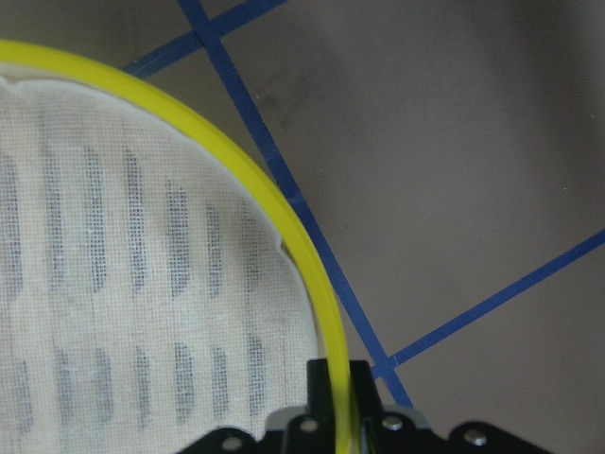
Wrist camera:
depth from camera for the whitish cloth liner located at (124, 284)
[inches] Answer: 6.6 in
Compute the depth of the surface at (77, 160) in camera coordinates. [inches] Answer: 6.1 in
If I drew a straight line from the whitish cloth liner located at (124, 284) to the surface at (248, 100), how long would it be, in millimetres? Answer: 125 mm
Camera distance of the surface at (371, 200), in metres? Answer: 0.272 m
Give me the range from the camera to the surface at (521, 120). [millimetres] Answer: 278 mm
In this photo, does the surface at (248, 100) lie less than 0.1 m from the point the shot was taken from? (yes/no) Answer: no
